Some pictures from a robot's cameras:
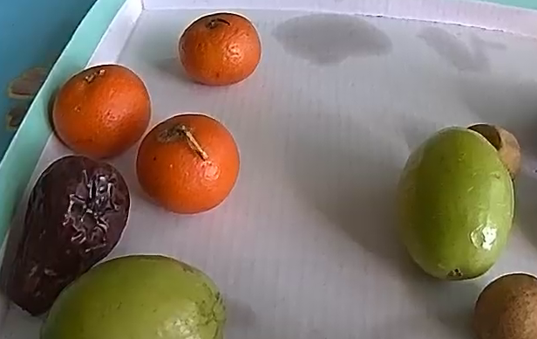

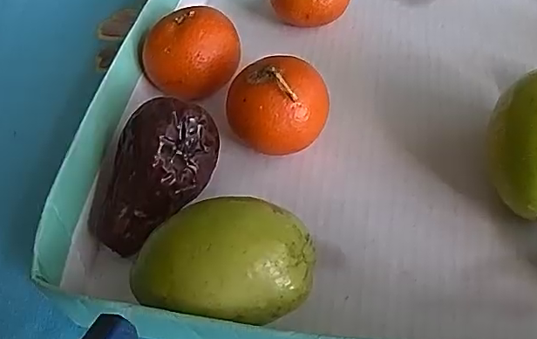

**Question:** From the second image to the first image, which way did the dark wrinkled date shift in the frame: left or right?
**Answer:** Left.

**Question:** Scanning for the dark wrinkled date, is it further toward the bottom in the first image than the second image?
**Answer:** Yes.

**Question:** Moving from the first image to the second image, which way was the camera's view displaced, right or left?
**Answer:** Left.

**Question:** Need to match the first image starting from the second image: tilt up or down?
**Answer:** Up.

